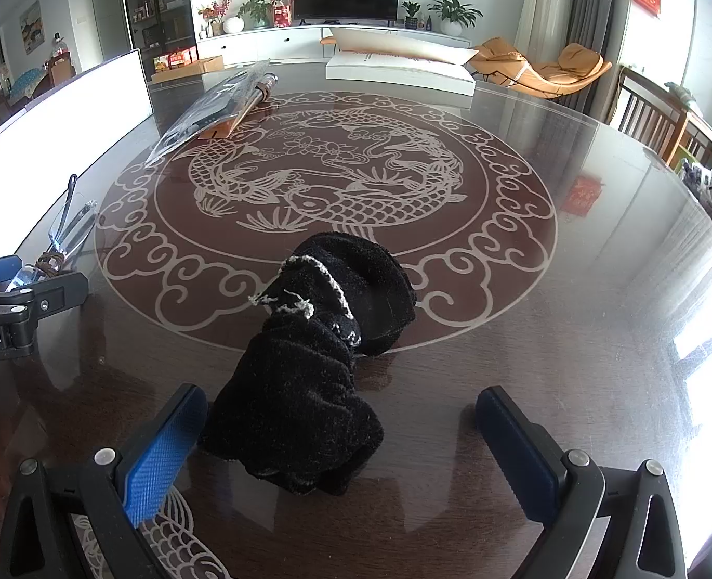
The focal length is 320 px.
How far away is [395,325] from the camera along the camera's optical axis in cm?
10.5

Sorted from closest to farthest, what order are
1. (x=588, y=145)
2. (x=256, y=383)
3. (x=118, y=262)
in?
(x=256, y=383) < (x=118, y=262) < (x=588, y=145)

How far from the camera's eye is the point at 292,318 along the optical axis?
8.6cm

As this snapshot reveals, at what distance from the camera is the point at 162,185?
0.612ft

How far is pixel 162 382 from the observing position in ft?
0.34

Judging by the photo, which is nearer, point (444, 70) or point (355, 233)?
point (355, 233)

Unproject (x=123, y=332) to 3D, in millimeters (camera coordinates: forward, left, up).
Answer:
(114, 103, -19)

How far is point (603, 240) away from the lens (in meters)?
0.17

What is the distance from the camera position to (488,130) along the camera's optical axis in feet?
0.86

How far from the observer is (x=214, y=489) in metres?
0.08

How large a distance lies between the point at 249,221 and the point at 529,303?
0.15 meters

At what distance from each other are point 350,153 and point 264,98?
150mm

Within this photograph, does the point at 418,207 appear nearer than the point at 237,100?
Yes

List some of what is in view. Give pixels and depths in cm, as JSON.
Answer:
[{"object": "glossy table", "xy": [568, 334], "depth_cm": 12.4}]

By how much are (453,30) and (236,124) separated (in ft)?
8.50

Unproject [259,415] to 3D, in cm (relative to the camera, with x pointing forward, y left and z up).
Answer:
(7.3, 2.4, -3.1)

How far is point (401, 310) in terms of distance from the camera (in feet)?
0.35

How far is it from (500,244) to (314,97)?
10.06 inches
